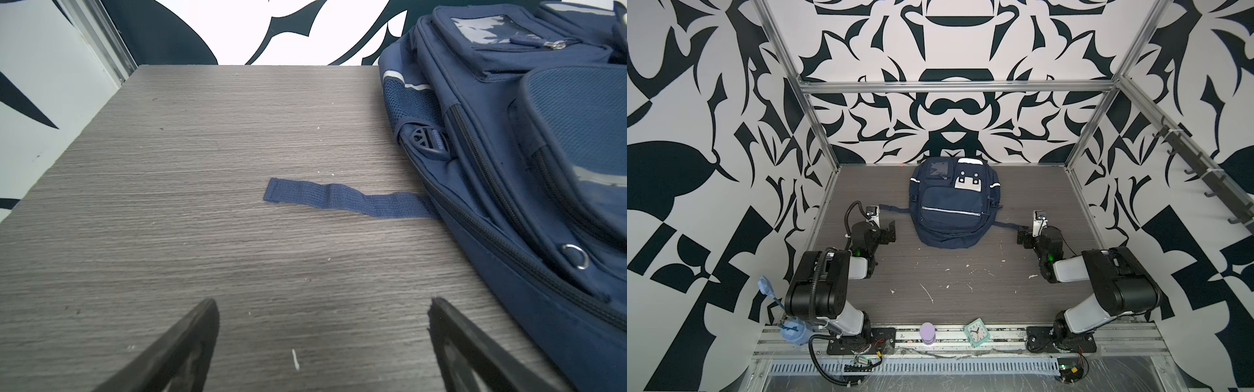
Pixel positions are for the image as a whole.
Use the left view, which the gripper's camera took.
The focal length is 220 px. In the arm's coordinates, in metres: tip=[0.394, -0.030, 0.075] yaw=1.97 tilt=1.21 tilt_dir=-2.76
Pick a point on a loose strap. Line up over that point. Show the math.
Loose strap: pixel (342, 199)
Where the gripper would land: (314, 340)
Offset right in the image ≈ 0.024 m
Offset up in the image ≈ 0.101 m
Image right, in the arm's axes = (cos(yaw), sin(yaw)) = (cos(1.97), sin(1.97)) = (-0.389, 0.921)
Image up, in the arm's axes = (-sin(yaw), cos(yaw)) = (-0.921, -0.389)
Move = offset right · image right + offset up · image up = 0.024 · (-0.389, 0.921) + 0.101 · (-0.921, -0.389) = (-0.102, -0.017) m
Target = tip + move = (0.394, -0.030) + (-0.102, -0.017) = (0.292, -0.047) m
Distance to move = √((-0.102)² + (-0.017)²) = 0.103 m
Lined up already (within 0.02 m)? 0.103 ≥ 0.02, so no
